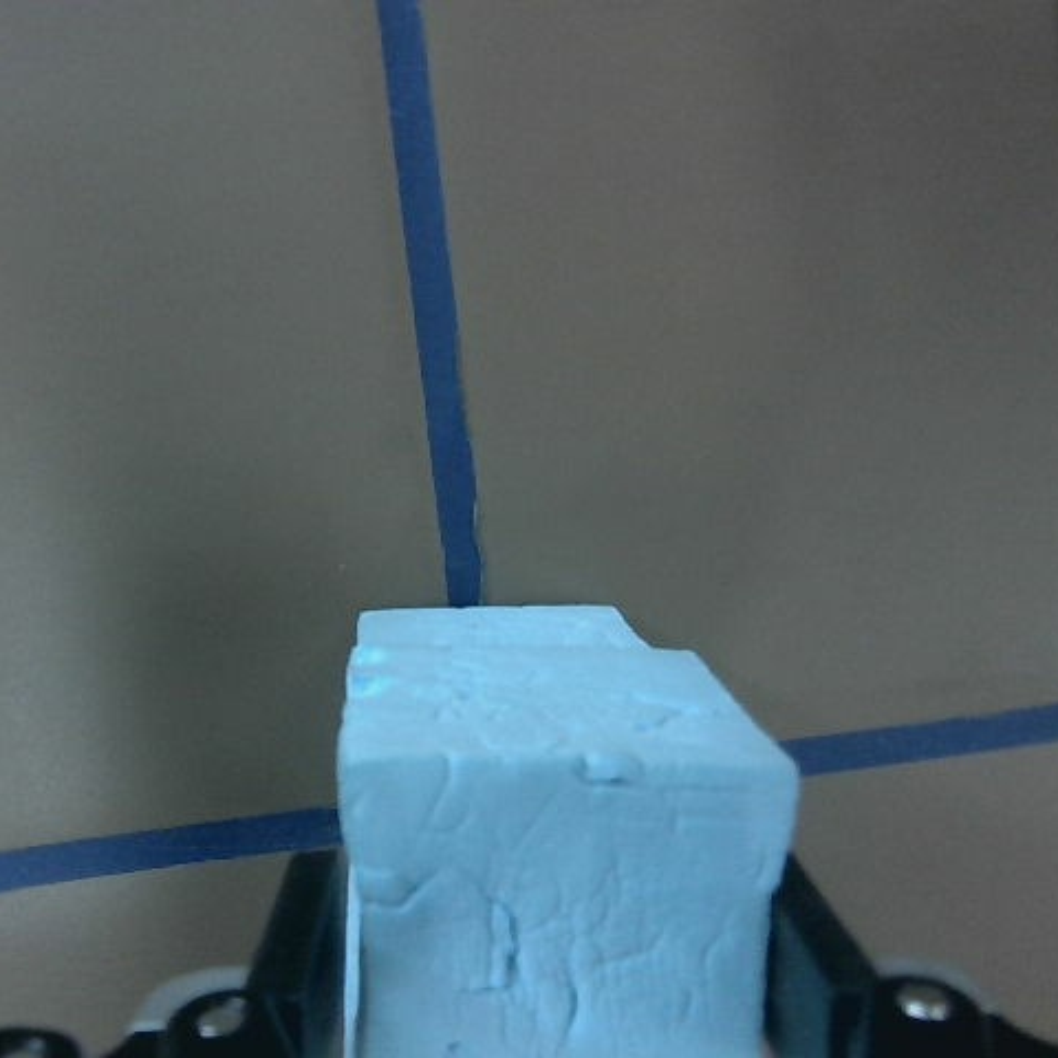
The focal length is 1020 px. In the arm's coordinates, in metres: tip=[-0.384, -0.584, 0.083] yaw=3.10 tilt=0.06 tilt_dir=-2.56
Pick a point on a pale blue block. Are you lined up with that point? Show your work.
Pale blue block: pixel (563, 884)
Where the gripper would land: (537, 899)
Gap right in the picture ~ 0.002 m
Gap up in the picture ~ 0.009 m
Picture right, in the arm's axes = (cos(yaw), sin(yaw)) = (cos(3.10), sin(3.10)) = (-0.999, 0.042)
Picture up, in the arm's axes = (-sin(yaw), cos(yaw)) = (-0.042, -0.999)
Move = gap right * picture right + gap up * picture up = 0.002 * (-0.999, 0.042) + 0.009 * (-0.042, -0.999) = (-0.002, -0.009) m
Goal = tip + move = (-0.384, -0.584) + (-0.002, -0.009) = (-0.386, -0.593) m
Length of the move = sqrt((-0.002)**2 + (-0.009)**2) = 0.009 m
Lined up (within 0.02 m)? 0.009 < 0.02, so yes
